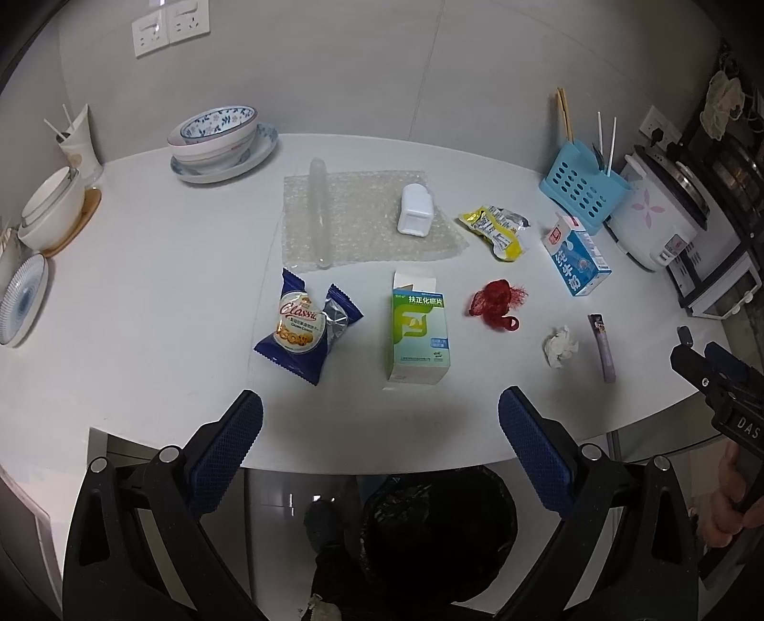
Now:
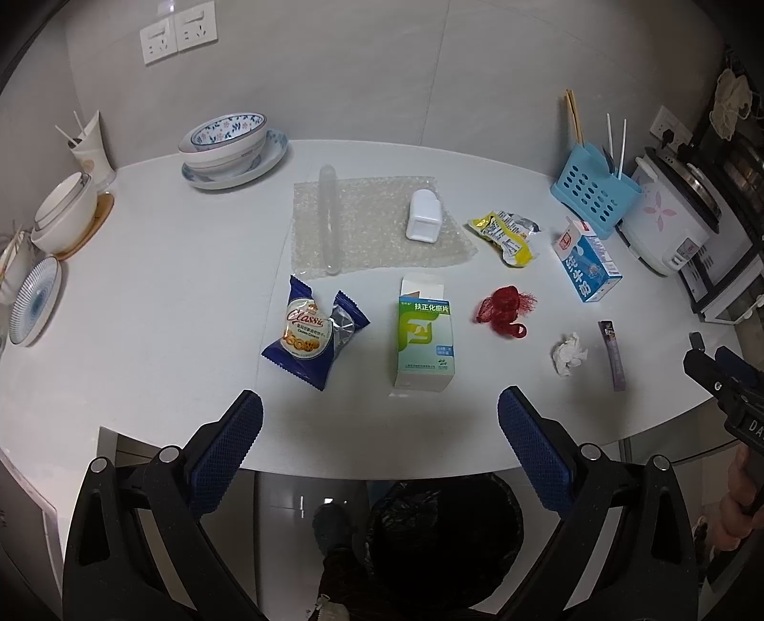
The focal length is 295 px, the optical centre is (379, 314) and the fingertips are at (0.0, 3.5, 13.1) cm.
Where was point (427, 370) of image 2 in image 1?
[423, 363]
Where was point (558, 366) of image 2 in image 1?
[550, 359]
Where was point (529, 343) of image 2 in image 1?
[521, 336]
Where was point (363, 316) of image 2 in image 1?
[356, 310]
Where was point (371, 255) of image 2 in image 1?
[361, 248]
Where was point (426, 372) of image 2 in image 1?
[422, 365]
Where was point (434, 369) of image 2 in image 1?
[429, 361]
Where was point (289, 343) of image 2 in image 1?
[283, 337]
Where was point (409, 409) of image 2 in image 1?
[404, 402]
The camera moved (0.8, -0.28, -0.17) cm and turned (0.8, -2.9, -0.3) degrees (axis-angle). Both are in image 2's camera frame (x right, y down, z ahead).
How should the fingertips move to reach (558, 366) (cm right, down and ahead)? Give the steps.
Same point in image 1: (550, 359)
Lens distortion: too large to triangulate
Depth ≈ 29.5 cm
Right of the camera ≈ 21.0 cm
Down from the camera ≈ 6.1 cm
From the fingertips = (right, down, depth) - fingertips = (21.0, 6.1, 29.5) - (0.0, 3.5, 13.1) = (21.0, 2.6, 16.4) cm
Between the fingers? no
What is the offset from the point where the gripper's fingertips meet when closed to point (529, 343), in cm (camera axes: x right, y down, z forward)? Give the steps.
Same point in image 1: (521, 336)
Lens distortion: too large to triangulate
Depth ≈ 31.4 cm
Right of the camera ≈ 17.7 cm
Down from the camera ≈ 3.5 cm
From the fingertips = (right, down, depth) - fingertips = (17.7, 3.5, 31.4) - (0.0, 3.5, 13.1) = (17.7, 0.0, 18.3) cm
Between the fingers? no
